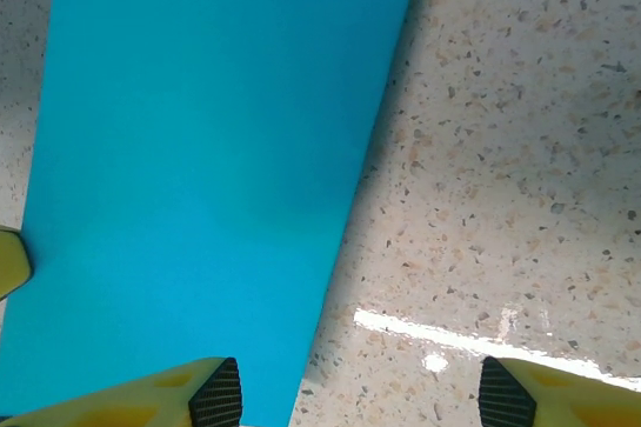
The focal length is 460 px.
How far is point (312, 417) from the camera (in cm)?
18.6
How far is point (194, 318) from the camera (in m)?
0.151
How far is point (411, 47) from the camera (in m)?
0.139
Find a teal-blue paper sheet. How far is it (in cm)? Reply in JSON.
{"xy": [219, 52], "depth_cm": 13.0}
